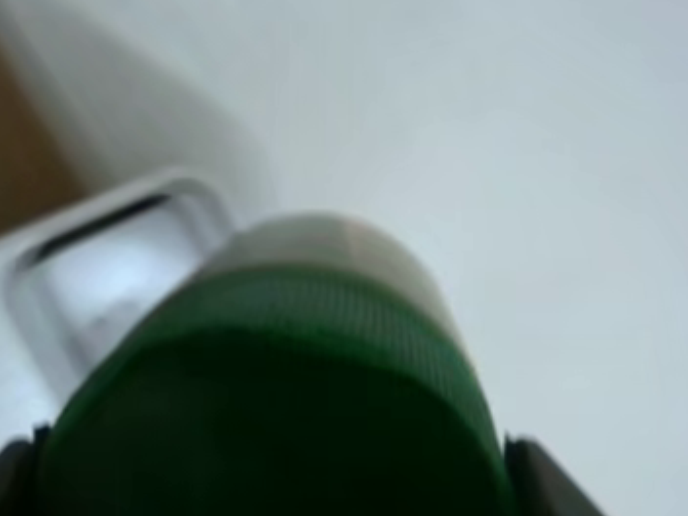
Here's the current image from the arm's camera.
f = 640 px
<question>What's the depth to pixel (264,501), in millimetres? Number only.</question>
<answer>76</answer>
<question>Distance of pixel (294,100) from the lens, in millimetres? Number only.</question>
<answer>260</answer>
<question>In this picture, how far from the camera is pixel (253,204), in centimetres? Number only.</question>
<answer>28.3</answer>
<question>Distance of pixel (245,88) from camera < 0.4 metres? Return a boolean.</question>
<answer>True</answer>
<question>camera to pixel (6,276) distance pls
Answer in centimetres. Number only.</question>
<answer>21.7</answer>
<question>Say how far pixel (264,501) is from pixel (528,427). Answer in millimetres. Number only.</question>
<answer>229</answer>
